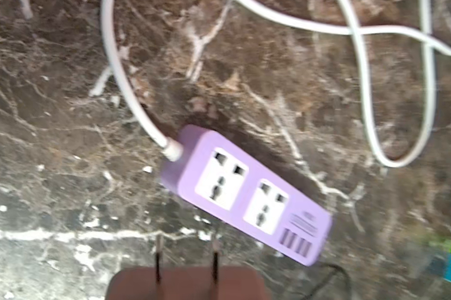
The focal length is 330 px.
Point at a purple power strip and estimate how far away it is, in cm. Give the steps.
Pixel: (215, 178)
Edge pixels: (231, 225), (264, 166)
Apparent size = sqrt((264 - 231)**2 + (225 - 166)**2) = 68 px
Physical size ~ 4.8 cm
Depth = focal length * physical size / apparent size = 330 * 4.8 / 68 = 23.3 cm
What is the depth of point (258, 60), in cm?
27.0
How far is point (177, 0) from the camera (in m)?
0.231
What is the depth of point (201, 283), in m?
0.079
